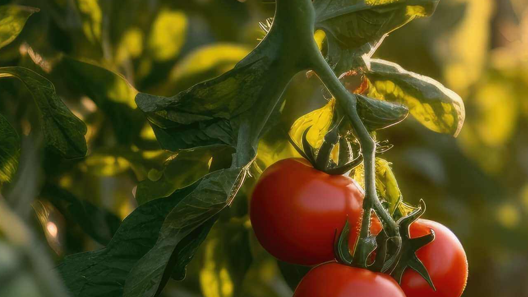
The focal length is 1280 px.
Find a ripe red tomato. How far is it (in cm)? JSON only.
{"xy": [305, 211], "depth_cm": 57.4}
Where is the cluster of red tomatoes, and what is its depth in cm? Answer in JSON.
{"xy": [341, 290], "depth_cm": 55.1}
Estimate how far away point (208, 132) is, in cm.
58.9
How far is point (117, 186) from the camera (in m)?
0.82
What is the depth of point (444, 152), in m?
1.14
